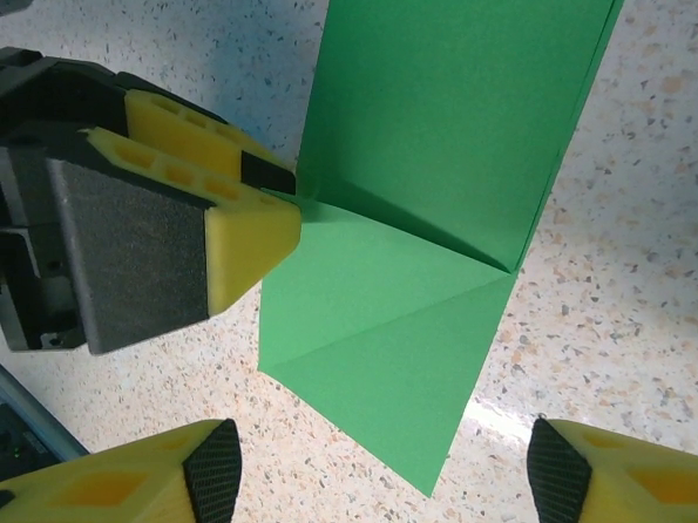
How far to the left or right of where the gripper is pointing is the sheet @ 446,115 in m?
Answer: right 0.020 metres
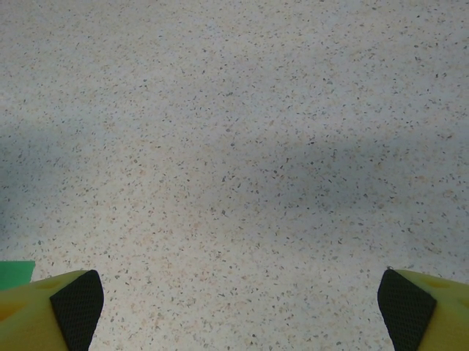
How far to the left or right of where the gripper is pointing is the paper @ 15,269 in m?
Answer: left 0.218 metres
